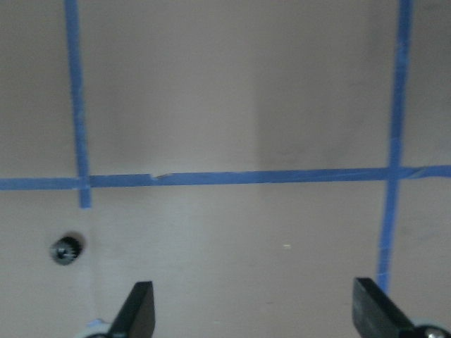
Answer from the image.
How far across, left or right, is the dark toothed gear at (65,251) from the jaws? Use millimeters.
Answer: 146 millimeters to the left.
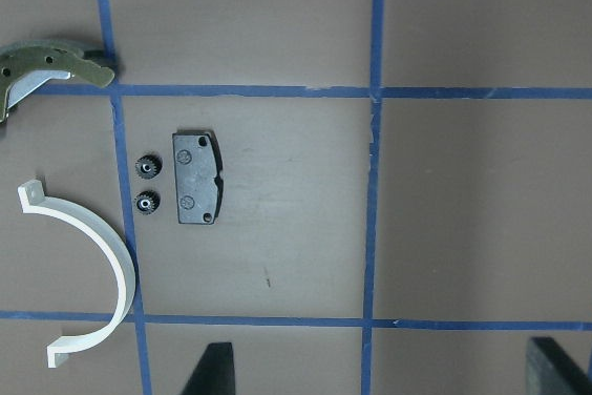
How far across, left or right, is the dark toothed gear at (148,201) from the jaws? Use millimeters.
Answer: 198 millimeters to the left.
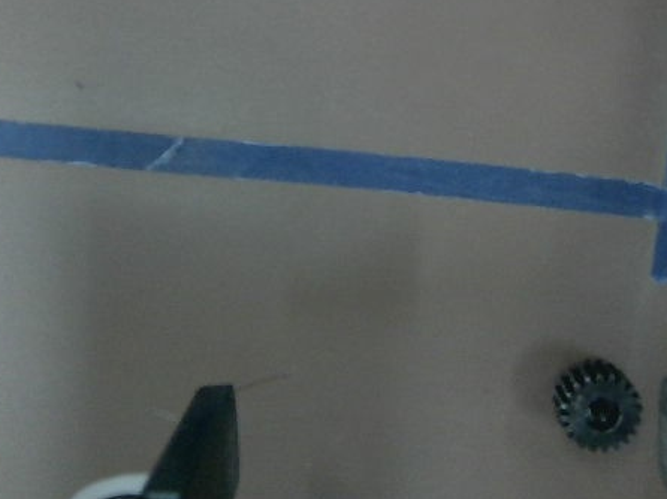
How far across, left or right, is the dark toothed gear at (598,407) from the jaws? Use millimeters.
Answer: 44 millimeters to the right.
